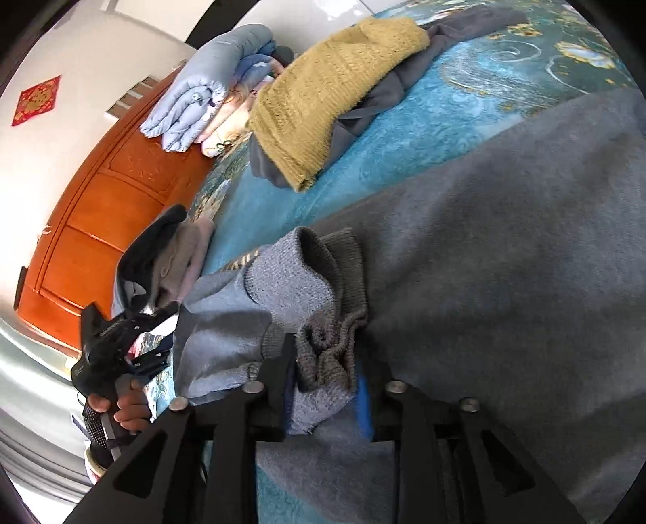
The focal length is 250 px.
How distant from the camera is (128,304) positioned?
0.978 feet

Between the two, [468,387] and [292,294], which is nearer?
[468,387]

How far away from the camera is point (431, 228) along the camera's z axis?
127 millimetres

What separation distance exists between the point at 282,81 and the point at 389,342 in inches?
14.34

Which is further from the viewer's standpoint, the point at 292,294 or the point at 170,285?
the point at 170,285

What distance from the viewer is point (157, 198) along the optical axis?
32.47 inches

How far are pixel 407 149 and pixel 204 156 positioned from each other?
113.2cm

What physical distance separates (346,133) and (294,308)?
0.690ft

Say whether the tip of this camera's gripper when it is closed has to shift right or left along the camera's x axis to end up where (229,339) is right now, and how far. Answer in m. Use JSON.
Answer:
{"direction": "left", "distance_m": 0.062}

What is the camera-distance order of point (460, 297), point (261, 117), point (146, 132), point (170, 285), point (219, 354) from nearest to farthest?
point (460, 297), point (219, 354), point (261, 117), point (170, 285), point (146, 132)

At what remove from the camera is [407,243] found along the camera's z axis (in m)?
0.13

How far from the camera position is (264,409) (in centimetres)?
7.0

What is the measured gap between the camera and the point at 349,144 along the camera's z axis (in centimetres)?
24.7

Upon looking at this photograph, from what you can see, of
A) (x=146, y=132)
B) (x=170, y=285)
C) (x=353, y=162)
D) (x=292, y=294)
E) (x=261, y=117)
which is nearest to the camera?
(x=292, y=294)

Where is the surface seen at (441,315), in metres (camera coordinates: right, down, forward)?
(0.059, 0.019, 0.110)

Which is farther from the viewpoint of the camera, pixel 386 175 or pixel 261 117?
pixel 261 117

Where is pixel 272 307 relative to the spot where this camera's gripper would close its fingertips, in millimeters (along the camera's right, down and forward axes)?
(-28, -19, 8)

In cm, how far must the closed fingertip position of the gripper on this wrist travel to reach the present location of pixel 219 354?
8.0

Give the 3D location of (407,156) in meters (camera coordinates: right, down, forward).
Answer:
(0.072, -0.100, 0.180)

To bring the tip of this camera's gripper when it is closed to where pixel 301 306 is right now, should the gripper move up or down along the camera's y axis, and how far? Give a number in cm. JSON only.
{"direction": "up", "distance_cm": 2.2}

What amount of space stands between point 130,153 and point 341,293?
1.15 m

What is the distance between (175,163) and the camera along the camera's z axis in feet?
2.90

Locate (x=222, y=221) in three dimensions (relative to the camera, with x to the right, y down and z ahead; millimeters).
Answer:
(-212, -119, 491)

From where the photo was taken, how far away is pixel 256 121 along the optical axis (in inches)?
11.10

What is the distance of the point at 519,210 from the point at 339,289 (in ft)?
0.35

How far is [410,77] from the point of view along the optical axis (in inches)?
8.11

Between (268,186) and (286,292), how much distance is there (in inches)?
11.65
